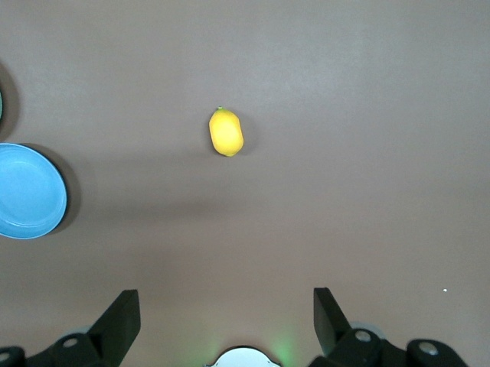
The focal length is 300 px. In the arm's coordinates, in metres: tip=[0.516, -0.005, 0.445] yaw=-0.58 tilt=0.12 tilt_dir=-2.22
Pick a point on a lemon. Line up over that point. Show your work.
Lemon: pixel (226, 132)
Where the gripper would land: (241, 162)
Error right in the image ~ -0.024 m
Error up in the image ~ 0.063 m
Image right, in the arm's axes = (cos(yaw), sin(yaw)) = (cos(-0.58), sin(-0.58)) = (0.836, -0.548)
Image up, in the arm's axes = (-sin(yaw), cos(yaw)) = (0.548, 0.836)
Move = error right * image right + error up * image up = -0.024 * (0.836, -0.548) + 0.063 * (0.548, 0.836) = (0.014, 0.066) m
New position = tip + move = (0.516, -0.005) + (0.014, 0.066) = (0.530, 0.061) m
Distance to move = sqrt(0.014**2 + 0.066**2) = 0.067 m
Lined up before the move (within 0.02 m)? 0.067 >= 0.02, so no
